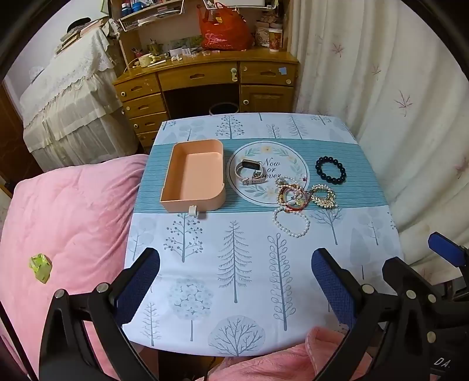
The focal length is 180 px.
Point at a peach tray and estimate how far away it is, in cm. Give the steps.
Position in the image: (194, 175)
Endpoints: (165, 177), (223, 174)
Span in the image = √((223 - 165)² + (177 - 174)²) = 58 px
Physical span ≈ 13.6 cm
Distance = focal length · physical span / span in the image = 180 · 13.6 / 58 = 42.2 cm
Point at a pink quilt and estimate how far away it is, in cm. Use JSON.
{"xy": [83, 207], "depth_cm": 54.7}
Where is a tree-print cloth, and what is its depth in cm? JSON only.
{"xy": [235, 289], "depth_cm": 29.8}
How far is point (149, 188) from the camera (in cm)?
42.0
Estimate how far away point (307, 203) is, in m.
0.37
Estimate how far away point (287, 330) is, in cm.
24.9
